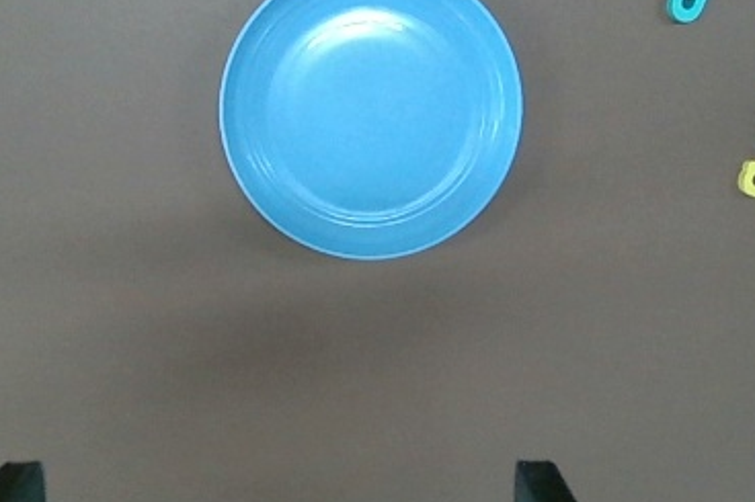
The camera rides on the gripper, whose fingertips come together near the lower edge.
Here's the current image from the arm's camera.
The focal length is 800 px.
Input: sideways and vertical correction to aim the gripper at the blue plate at x=370, y=87 in millimeters? Tell me briefly.
Output: Jog 35 mm to the right and 91 mm up.
Input: From the fingertips, how far forward (along the gripper axis) is the blue plate at x=370, y=87 in millimeters? Tell me briefly.
Output: 379 mm ahead.
